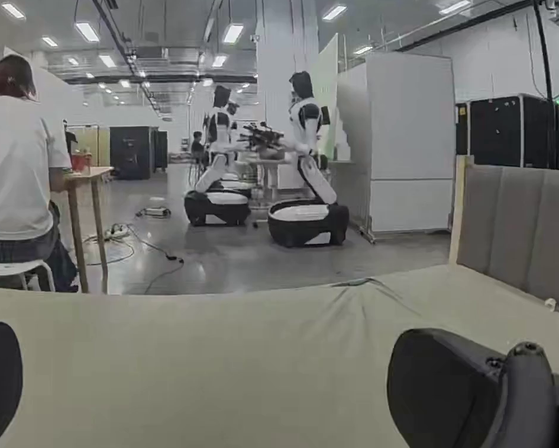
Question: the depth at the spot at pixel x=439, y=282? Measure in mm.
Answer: 993

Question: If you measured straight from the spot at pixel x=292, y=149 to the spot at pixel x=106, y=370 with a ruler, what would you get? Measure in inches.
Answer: 94.8

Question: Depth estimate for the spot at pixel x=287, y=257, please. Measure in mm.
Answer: 2703

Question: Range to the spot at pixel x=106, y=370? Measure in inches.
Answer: 20.9

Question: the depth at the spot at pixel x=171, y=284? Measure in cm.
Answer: 207.1

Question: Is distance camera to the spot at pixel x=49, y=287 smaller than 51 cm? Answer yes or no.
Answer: no

